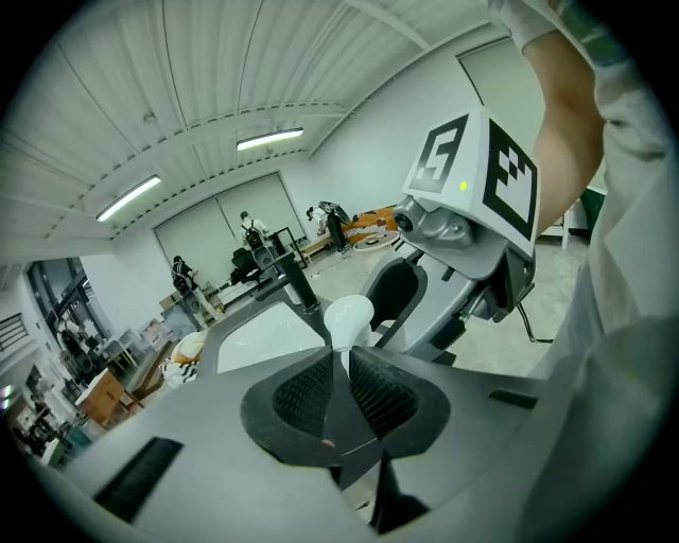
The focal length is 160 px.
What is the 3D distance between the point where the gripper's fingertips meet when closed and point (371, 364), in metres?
0.032

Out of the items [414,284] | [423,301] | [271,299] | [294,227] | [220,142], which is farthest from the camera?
[294,227]

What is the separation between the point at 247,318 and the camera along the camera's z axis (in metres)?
0.644

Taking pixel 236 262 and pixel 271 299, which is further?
pixel 236 262

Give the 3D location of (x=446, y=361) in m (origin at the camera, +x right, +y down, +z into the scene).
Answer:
(0.168, 0.143, 0.204)

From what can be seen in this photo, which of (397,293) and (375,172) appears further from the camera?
(375,172)

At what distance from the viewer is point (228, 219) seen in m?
3.685

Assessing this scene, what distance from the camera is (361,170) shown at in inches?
135.13

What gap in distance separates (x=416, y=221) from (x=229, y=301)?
464.4cm

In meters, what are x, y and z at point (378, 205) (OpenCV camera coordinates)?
(0.938, -1.551, 3.594)

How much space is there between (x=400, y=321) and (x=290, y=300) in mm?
593

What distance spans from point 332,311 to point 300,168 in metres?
5.530

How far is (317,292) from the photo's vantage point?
2.608m

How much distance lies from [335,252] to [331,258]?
1.070 ft

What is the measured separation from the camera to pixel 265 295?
437 millimetres

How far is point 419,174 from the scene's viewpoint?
10.1 cm

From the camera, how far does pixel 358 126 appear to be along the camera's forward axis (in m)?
2.840

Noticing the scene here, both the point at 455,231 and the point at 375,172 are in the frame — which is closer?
the point at 455,231

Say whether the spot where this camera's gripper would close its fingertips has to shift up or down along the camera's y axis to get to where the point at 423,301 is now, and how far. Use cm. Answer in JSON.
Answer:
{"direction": "up", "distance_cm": 3.4}

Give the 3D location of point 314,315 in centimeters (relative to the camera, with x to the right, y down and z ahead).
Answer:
(-7.2, 13.6, 46.9)

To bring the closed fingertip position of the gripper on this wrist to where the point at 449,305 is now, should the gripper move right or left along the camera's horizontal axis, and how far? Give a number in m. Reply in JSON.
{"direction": "right", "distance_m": 0.052}

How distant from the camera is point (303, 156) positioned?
4438 mm

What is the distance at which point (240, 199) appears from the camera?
378.5cm

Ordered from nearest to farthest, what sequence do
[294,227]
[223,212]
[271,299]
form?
[271,299] → [223,212] → [294,227]

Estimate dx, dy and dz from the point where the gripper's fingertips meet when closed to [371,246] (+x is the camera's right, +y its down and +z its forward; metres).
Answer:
(0.417, -0.360, 1.906)

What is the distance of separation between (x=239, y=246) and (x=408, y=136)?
4.610m

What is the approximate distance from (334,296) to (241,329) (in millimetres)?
1738
